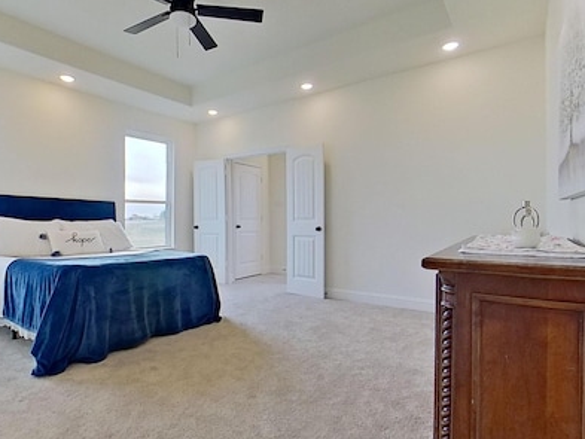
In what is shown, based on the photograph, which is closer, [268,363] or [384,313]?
[268,363]

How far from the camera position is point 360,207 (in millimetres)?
4825

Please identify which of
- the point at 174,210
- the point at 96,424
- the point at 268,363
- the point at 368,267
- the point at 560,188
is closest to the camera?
the point at 96,424

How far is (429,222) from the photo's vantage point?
432 centimetres

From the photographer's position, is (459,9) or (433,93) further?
(433,93)

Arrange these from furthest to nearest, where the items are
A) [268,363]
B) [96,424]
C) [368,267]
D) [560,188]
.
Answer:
1. [368,267]
2. [268,363]
3. [560,188]
4. [96,424]

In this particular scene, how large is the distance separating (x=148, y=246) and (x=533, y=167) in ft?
16.8

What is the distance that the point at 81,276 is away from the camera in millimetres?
2781

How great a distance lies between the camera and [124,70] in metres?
4.72

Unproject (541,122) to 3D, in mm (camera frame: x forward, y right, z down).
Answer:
(3718, 2323, -910)

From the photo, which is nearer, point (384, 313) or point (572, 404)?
point (572, 404)

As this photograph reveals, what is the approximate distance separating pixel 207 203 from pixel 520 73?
176 inches

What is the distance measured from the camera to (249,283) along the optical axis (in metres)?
6.21

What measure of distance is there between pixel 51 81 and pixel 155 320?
132 inches

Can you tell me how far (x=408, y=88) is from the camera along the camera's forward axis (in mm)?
4458

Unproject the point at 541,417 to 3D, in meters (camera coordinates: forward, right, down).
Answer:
(1.07, 0.67, 0.54)

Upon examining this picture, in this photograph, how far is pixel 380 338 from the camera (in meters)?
3.34

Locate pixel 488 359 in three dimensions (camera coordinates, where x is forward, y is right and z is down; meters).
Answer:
(1.13, 0.56, 0.40)

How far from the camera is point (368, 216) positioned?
4766 mm

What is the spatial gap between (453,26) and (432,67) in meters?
0.83

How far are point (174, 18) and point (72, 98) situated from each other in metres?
2.64

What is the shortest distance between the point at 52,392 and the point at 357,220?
358cm

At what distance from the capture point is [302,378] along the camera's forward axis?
2497 mm
